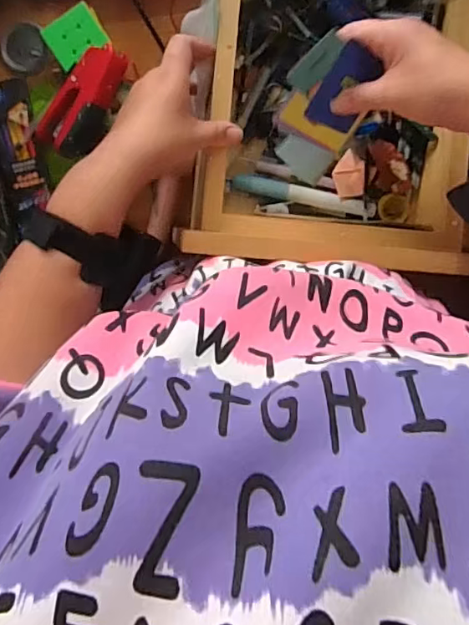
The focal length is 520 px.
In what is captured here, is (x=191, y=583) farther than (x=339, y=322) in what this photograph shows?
No

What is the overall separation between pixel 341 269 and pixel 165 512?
24.7cm

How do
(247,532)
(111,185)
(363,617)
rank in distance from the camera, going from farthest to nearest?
(111,185) > (247,532) > (363,617)

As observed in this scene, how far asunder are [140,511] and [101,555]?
0.053 feet

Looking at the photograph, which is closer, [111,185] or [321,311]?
[321,311]

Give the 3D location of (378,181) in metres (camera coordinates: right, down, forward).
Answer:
(0.148, -0.140, 0.541)

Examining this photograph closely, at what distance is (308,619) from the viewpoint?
6.30 inches

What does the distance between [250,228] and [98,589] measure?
326 mm

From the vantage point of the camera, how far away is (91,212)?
13.88 inches

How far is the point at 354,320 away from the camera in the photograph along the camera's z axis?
30.9 centimetres

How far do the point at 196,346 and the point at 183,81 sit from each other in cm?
24.4

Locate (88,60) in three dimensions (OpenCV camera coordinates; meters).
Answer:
(-0.146, -0.253, 0.475)

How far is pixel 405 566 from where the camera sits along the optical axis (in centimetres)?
17.0

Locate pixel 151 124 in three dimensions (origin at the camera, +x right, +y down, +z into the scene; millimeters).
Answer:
(-62, -142, 368)

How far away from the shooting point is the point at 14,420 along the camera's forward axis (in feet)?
0.830

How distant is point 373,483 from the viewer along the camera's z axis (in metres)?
0.178

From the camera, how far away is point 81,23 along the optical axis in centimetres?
48.4

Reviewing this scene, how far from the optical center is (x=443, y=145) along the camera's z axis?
0.482 metres

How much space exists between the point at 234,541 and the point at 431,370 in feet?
0.301

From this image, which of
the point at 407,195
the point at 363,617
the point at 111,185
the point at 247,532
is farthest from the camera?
the point at 407,195

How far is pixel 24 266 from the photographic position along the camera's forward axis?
34.2 centimetres

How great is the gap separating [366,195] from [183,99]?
0.237 m
